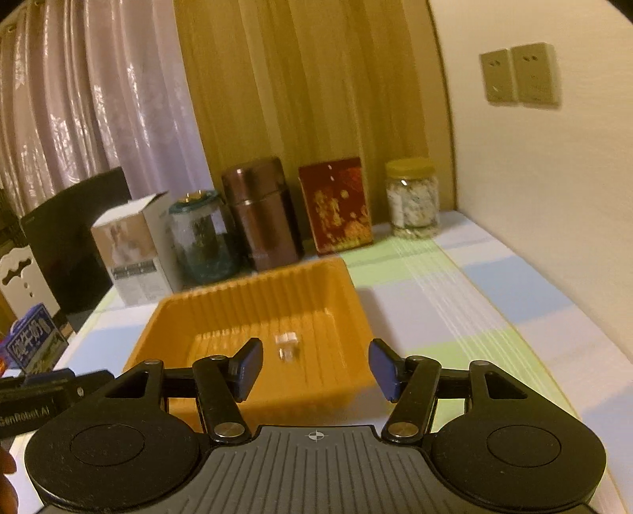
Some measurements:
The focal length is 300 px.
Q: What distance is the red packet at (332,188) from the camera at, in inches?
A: 18.9 inches
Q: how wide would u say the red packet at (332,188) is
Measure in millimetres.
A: 103 millimetres
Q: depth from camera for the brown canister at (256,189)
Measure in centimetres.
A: 46.7 centimetres
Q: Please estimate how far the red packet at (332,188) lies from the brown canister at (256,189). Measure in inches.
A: 5.0 inches
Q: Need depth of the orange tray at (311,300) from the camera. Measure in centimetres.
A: 39.6 centimetres
